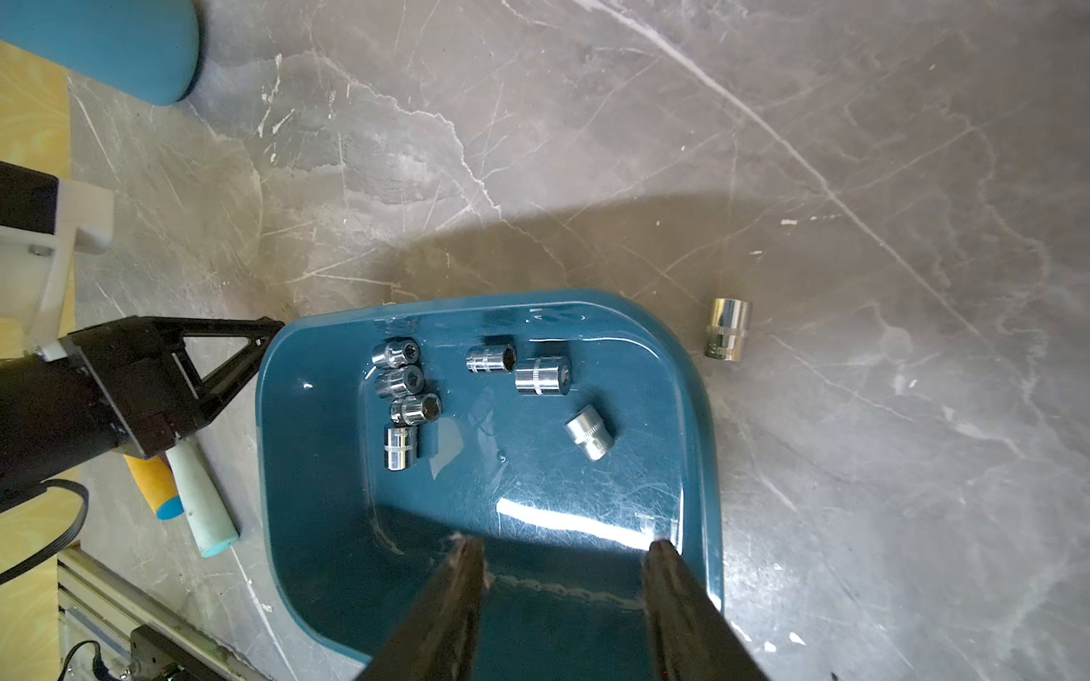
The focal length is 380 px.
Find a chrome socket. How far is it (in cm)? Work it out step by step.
Location: (543, 374)
Edges: (514, 375), (571, 375)
Size in the image = 571 - 514 = 57 px
Physical size ≈ 3.0 cm
Distance = focal length * physical size / size in the image = 380 * 3.0 / 57 = 20.0 cm
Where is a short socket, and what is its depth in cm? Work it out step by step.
Location: (414, 410)
Edges: (391, 415), (440, 405)
Size in the image = sqrt((440 - 391)^2 + (415 - 405)^2) = 50 px
Physical size ≈ 3.2 cm
Distance = focal length * physical size / size in the image = 380 * 3.2 / 50 = 24.3 cm
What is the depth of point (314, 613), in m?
0.214
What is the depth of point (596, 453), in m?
0.205
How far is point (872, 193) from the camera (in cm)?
16.1
